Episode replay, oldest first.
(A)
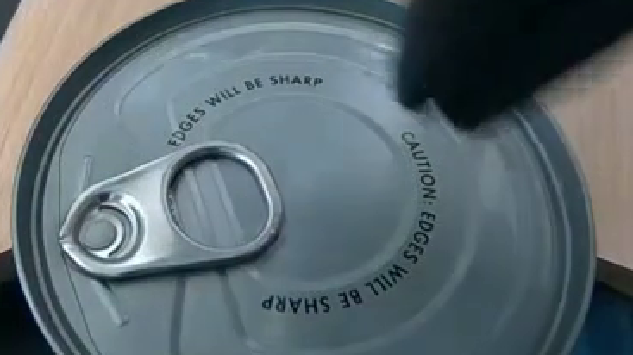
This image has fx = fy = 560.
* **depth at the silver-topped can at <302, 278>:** 8 cm
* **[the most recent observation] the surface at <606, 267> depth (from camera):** 9 cm
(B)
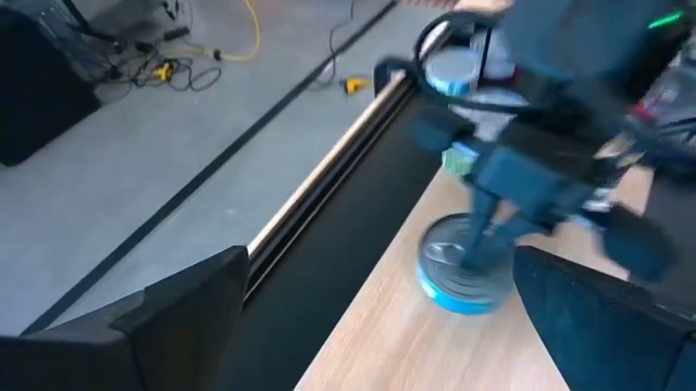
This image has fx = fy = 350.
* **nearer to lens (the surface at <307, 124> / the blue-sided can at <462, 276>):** the blue-sided can at <462, 276>
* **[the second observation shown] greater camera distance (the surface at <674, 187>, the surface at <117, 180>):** the surface at <117, 180>
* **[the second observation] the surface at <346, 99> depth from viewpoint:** 195 cm
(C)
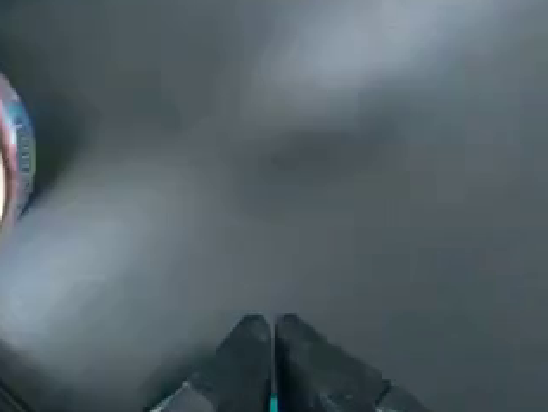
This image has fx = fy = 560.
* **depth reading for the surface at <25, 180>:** 18 cm
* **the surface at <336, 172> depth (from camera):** 21 cm
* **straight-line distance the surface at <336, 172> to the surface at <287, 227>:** 3 cm
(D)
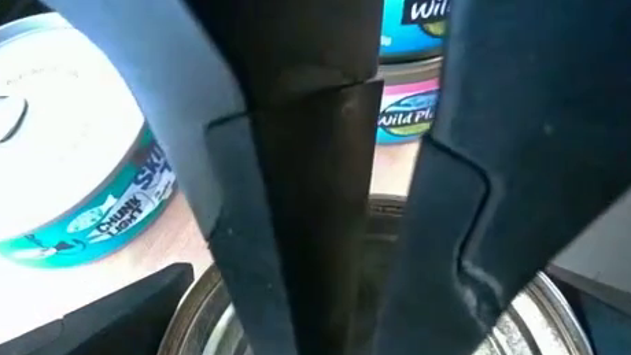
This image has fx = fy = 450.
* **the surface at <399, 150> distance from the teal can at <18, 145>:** 12 cm
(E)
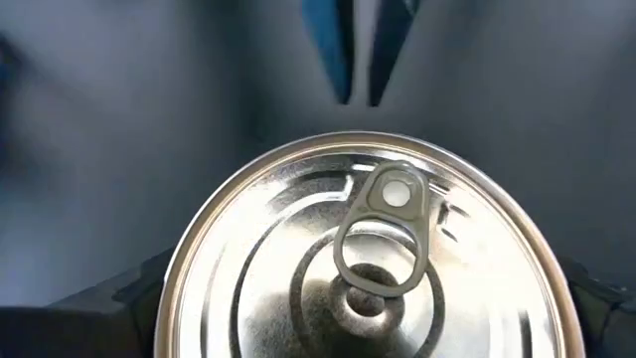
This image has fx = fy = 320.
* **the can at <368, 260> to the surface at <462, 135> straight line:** 9 cm
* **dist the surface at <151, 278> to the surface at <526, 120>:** 16 cm
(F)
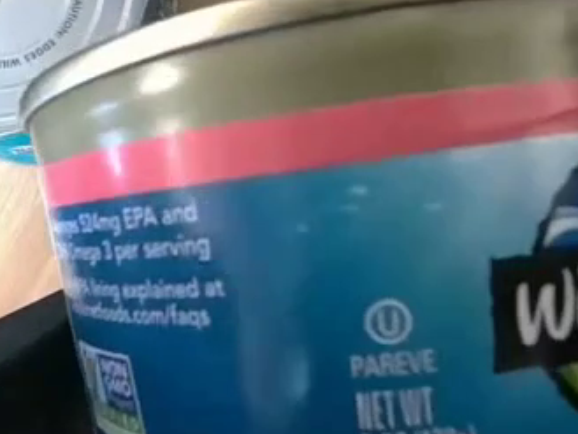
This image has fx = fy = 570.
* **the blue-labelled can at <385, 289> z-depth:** 5 cm
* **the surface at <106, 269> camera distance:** 6 cm
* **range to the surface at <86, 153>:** 6 cm
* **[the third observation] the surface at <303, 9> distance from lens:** 20 cm
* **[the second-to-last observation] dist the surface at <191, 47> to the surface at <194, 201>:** 9 cm
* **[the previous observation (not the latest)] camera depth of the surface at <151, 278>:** 7 cm
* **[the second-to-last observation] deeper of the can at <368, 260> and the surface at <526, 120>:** the surface at <526, 120>
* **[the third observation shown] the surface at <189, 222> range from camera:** 21 cm
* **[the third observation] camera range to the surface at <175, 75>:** 20 cm
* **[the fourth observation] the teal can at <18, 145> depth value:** 14 cm
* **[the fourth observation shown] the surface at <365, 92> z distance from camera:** 7 cm
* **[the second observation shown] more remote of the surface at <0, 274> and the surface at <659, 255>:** the surface at <0, 274>
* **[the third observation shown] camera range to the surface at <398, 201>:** 22 cm
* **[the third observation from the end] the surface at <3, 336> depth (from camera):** 14 cm
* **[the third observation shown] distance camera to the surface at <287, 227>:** 22 cm
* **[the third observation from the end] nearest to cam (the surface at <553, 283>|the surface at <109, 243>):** the surface at <553, 283>
